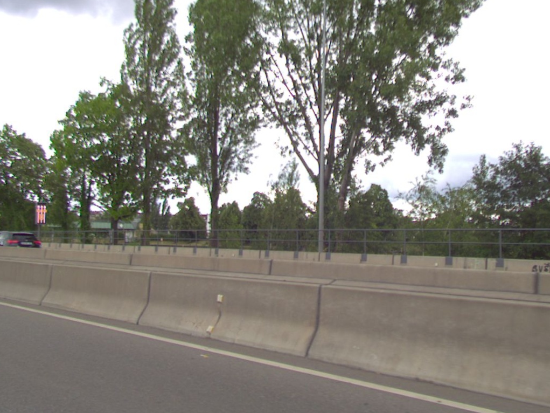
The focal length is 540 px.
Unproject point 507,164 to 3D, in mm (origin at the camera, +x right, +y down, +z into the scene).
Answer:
(11022, -1949, 24803)

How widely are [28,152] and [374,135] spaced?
44685 mm

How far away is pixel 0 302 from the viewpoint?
11279mm

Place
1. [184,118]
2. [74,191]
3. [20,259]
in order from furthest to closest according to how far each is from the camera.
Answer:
[74,191], [184,118], [20,259]

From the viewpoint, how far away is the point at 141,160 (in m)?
38.8

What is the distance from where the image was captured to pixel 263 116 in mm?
29796

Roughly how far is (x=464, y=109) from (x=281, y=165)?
580 inches

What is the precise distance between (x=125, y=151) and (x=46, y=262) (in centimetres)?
3143

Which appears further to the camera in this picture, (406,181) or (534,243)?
(406,181)

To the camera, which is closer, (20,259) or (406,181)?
(20,259)

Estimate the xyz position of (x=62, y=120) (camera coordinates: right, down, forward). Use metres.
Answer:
(-15.35, -6.07, 40.55)

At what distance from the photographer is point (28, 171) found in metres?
57.8

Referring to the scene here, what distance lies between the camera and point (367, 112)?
21996mm

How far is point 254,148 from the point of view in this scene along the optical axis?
33.7m

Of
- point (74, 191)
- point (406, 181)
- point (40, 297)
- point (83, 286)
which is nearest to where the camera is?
point (83, 286)

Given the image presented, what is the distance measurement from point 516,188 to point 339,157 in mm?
8864

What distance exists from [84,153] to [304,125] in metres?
17.1

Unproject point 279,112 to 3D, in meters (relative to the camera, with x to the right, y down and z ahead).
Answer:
(0.29, -4.66, 27.85)

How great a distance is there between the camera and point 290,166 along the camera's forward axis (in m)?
35.0

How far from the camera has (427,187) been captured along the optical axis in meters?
30.0

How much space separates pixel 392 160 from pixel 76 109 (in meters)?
22.1

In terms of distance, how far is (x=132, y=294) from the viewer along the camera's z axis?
8777 millimetres

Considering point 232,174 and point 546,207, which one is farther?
point 232,174
